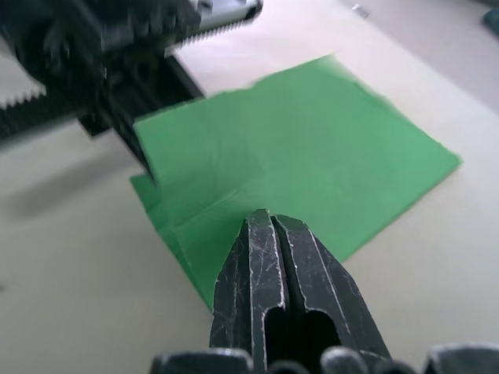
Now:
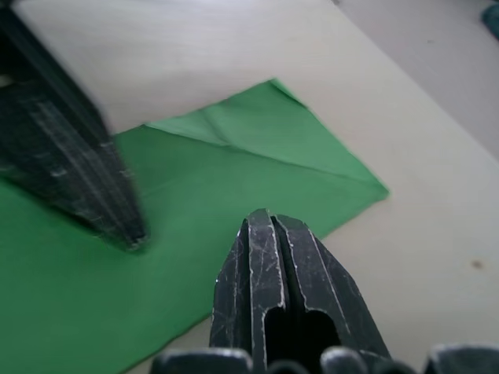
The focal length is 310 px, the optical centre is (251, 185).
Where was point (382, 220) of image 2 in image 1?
[445, 189]
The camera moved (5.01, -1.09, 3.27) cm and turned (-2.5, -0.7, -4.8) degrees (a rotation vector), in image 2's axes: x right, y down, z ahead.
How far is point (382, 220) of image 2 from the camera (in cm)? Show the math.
In image 1: (445, 189)
Lens distortion: small
With the camera's turn undone = (445, 189) rotated by (2.5, 0.7, 4.8) degrees = (450, 192)
Disparity in x = 450 - 382 = 68 px
Pixels from centre = 450 - 251 = 199 px
Depth = (focal length * move right - pixels from centre * move ahead) / disparity = (310 * 5.01 - 199 * 3.27) / 68 = (1553.1 - 650.73) / 68 = 902.37 / 68 = 13.3 cm
